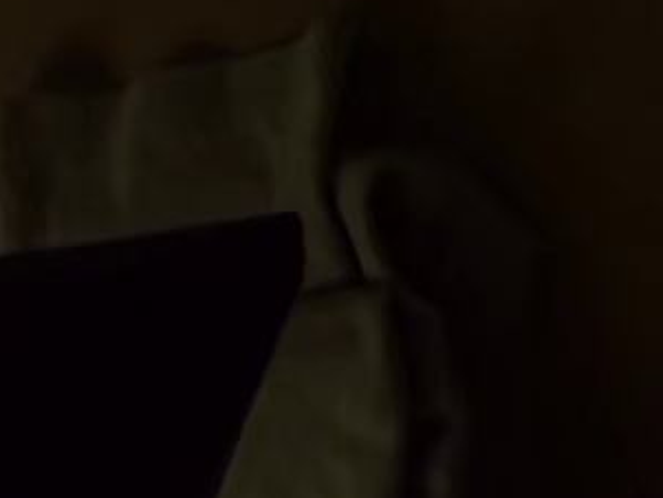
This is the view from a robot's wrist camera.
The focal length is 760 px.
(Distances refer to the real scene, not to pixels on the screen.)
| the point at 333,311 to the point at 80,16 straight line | 14.7 cm. |
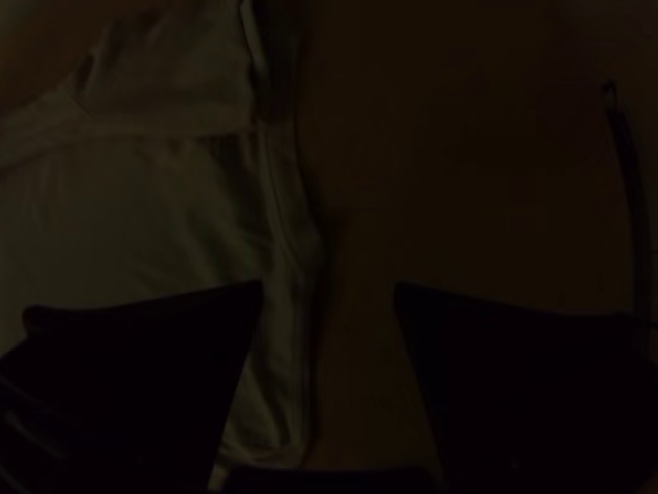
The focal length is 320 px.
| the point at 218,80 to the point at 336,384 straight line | 24.4 cm. |
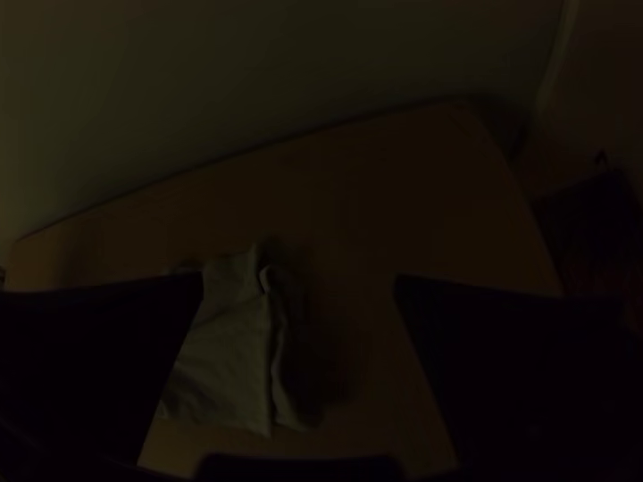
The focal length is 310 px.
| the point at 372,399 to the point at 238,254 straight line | 25.3 cm. |
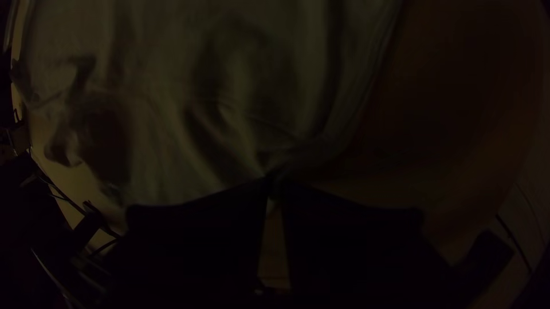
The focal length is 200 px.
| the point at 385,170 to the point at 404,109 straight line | 4.0 cm. |
